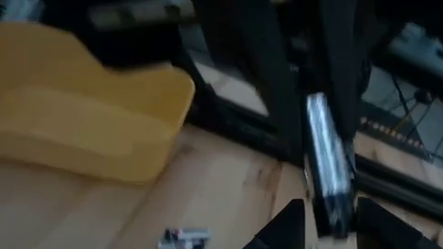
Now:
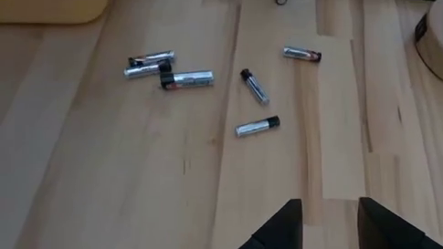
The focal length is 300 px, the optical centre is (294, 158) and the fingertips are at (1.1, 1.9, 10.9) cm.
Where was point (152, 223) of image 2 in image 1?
out of view
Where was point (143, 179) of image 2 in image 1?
out of view
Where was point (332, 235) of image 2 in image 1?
out of view
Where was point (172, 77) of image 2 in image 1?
out of view
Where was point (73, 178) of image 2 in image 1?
out of view
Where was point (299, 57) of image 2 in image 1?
out of view
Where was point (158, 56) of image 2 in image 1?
[194, 233]
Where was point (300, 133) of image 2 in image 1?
out of view
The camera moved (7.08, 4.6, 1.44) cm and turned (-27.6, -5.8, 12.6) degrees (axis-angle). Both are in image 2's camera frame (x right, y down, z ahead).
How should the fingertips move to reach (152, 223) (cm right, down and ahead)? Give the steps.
Match in image 1: out of view, so can't triangulate
Depth by eye ≈ 23.7 cm
Right of the camera = (x − centre x) × depth / focal length = (152 − 294) × 23.7 / 300 = -11.2 cm
Down from the camera = (y − centre y) × depth / focal length = (223 − 158) × 23.7 / 300 = 5.1 cm
Offset = (right, down, depth) − fingertips = (-11.2, 5.1, 23.7) − (1.1, 1.9, 10.9) = (-12.3, 3.2, 12.8) cm
If I closed now, would that point be between the fingertips? no
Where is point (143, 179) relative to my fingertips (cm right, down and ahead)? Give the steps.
Match in image 1: out of view, so can't triangulate
Depth by eye ≈ 25.0 cm
Right of the camera = (x − centre x) × depth / focal length = (143 − 294) × 25.0 / 300 = -12.6 cm
Down from the camera = (y − centre y) × depth / focal length = (179 − 158) × 25.0 / 300 = 1.8 cm
Offset = (right, down, depth) − fingertips = (-12.6, 1.8, 25.0) − (1.1, 1.9, 10.9) = (-13.7, -0.1, 14.1) cm
If I closed now, would that point be between the fingertips? no
